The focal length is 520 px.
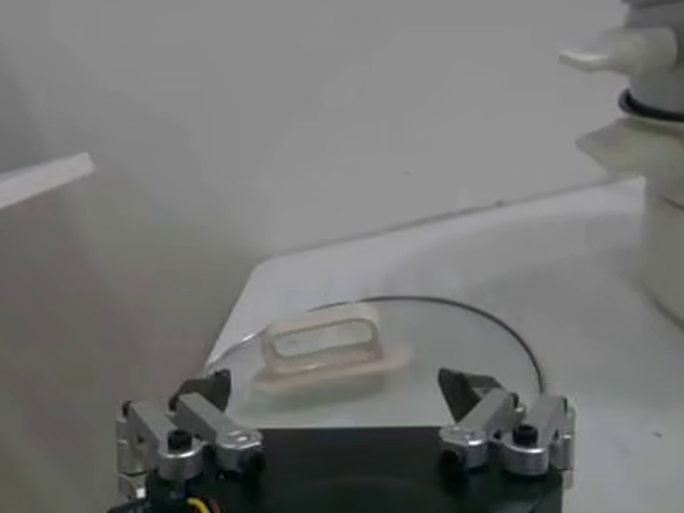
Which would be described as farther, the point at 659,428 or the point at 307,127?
the point at 307,127

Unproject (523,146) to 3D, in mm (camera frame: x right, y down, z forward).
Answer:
(219, -133, 645)

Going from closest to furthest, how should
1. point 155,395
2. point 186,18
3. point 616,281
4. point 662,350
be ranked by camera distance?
point 662,350 → point 616,281 → point 186,18 → point 155,395

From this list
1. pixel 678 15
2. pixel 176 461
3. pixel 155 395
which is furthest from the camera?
pixel 155 395

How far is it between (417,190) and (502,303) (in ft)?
0.82

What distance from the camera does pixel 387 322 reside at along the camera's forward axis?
0.47 m

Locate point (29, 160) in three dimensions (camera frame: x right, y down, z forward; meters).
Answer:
(-0.418, -0.128, 0.665)

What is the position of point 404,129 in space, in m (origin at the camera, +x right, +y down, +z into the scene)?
(0.075, -0.155, 0.641)

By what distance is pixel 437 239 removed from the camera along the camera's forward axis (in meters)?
0.62

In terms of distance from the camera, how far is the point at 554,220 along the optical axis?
1.937ft

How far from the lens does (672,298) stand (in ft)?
1.19

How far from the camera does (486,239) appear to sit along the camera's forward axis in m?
0.59

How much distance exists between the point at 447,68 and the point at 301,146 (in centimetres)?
19.5

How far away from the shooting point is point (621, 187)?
628 mm

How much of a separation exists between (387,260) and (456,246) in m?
0.08

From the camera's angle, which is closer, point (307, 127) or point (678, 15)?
point (678, 15)

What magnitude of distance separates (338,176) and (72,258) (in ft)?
1.30

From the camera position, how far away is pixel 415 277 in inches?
21.44

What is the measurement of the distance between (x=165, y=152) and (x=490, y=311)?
0.45m

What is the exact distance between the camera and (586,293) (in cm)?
44.0

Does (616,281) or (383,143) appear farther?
(383,143)

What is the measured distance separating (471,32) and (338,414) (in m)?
0.46

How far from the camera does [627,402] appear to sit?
0.32 m
